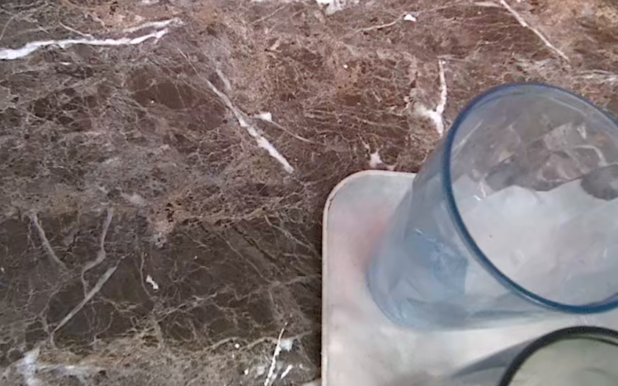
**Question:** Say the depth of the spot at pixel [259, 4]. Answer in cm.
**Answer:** 36.8 cm.

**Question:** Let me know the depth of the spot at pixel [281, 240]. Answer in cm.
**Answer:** 30.8 cm.

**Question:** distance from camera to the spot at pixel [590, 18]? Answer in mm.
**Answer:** 418 mm.

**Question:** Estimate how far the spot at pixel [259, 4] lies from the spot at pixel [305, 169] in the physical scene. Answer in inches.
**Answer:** 5.1 in.

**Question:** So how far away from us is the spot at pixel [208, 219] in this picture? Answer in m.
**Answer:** 0.304 m.

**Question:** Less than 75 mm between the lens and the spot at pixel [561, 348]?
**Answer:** No.

